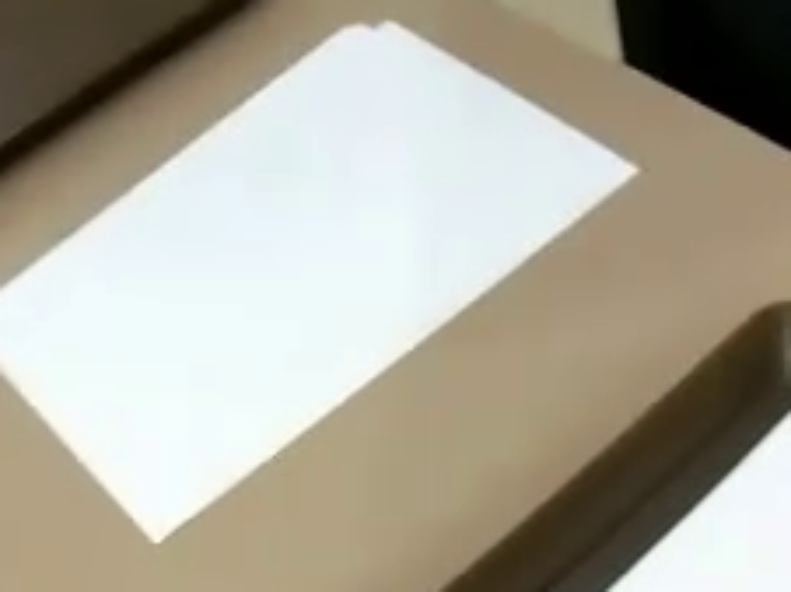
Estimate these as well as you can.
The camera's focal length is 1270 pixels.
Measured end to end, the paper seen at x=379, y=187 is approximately 304 mm.
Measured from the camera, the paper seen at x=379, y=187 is 666 mm away.
